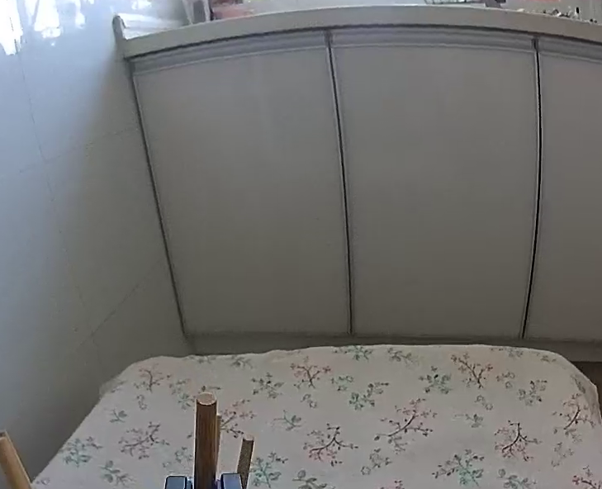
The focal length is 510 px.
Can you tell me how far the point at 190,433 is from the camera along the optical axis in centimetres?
51.4

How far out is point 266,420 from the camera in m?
0.529

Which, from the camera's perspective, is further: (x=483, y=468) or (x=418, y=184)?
(x=418, y=184)

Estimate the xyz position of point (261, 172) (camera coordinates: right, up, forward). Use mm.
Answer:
(-77, 149, 1033)

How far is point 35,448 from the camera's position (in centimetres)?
60.6

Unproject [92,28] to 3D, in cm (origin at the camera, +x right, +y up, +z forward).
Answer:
(-36.2, 42.8, 84.2)

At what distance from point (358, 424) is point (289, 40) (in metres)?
0.722

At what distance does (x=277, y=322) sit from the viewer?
1.153 meters

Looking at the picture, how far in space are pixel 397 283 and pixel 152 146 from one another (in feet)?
1.946

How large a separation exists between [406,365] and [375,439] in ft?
0.417

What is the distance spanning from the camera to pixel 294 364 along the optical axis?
619mm

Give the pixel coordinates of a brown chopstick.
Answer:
(201, 466)

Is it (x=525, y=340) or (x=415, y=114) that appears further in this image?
(x=525, y=340)

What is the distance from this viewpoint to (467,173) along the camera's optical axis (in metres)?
0.977

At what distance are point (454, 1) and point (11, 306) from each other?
125.6 cm

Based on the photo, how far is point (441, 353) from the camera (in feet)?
2.005

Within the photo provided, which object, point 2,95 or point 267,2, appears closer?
point 2,95

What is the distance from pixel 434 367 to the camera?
0.589 meters
